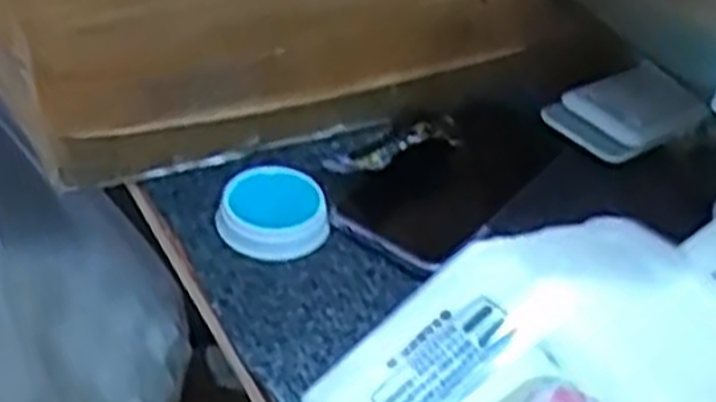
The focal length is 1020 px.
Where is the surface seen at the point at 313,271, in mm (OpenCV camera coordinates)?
(-24, 38, 546)

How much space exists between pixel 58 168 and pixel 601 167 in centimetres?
31.5

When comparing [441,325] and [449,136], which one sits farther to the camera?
[449,136]

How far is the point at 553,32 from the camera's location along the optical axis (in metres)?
0.642

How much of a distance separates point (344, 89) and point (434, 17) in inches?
2.62

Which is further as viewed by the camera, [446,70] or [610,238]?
[446,70]

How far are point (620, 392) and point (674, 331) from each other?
0.157 ft

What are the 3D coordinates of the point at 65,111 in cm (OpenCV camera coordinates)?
(-15.9, -4.9, 54.8)

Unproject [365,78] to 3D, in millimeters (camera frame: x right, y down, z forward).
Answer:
(5, -73, 605)

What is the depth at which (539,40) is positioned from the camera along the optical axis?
643 millimetres

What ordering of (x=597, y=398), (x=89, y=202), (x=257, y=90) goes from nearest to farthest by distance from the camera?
(x=597, y=398) < (x=257, y=90) < (x=89, y=202)

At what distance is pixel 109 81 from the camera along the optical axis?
54.1 cm

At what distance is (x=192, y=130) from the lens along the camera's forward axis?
0.578 meters

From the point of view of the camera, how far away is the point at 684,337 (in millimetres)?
494

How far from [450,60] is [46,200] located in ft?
1.094

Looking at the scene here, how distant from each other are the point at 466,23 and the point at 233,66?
0.465ft

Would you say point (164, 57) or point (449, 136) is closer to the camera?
point (164, 57)

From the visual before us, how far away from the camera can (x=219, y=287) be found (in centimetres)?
53.2

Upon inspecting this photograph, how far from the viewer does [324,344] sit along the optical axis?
510 millimetres

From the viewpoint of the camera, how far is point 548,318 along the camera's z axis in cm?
49.0

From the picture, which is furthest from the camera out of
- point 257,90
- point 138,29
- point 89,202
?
point 89,202

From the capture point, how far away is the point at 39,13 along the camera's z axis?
21.20 inches

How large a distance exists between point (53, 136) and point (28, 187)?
0.205m
